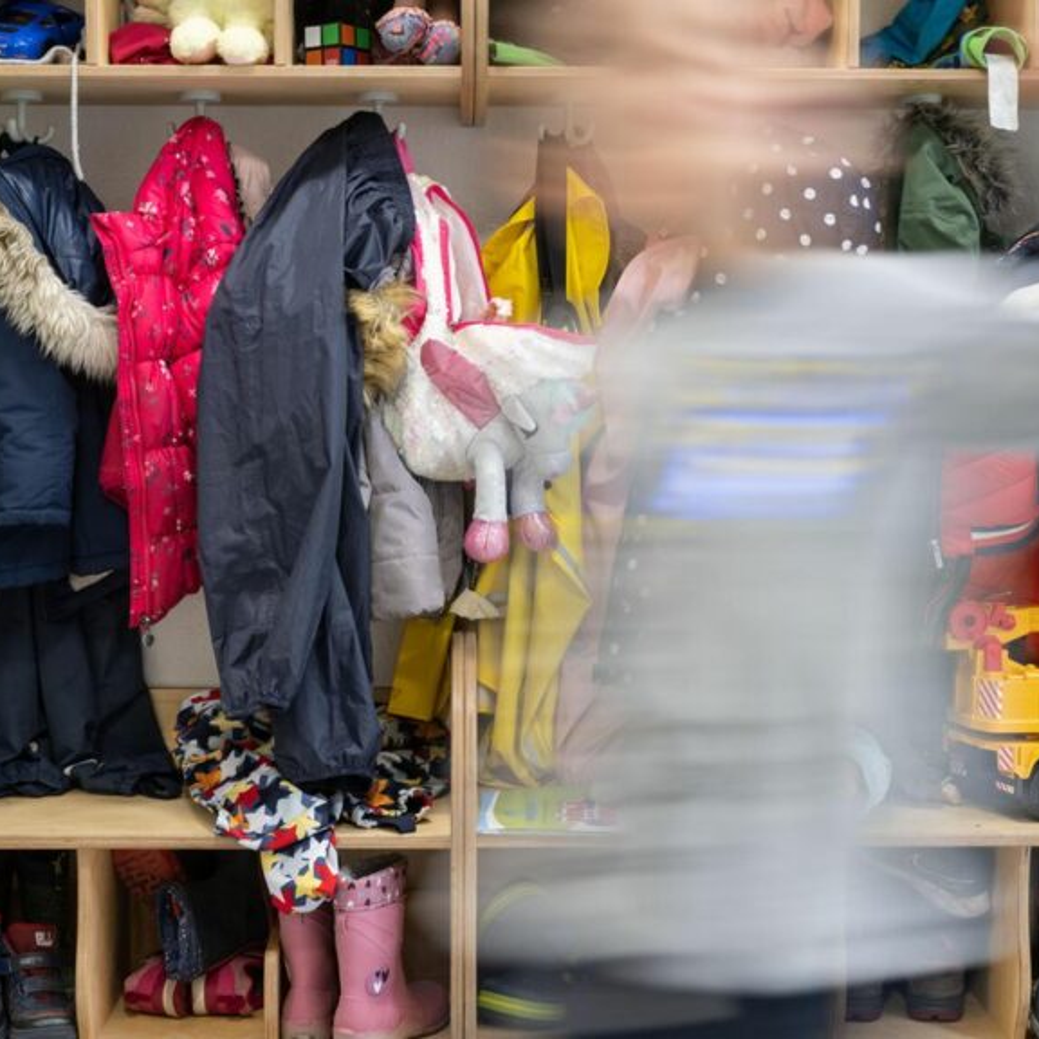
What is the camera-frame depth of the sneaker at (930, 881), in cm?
188.3
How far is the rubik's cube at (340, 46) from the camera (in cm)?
205.1
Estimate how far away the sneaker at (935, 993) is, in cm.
210.9
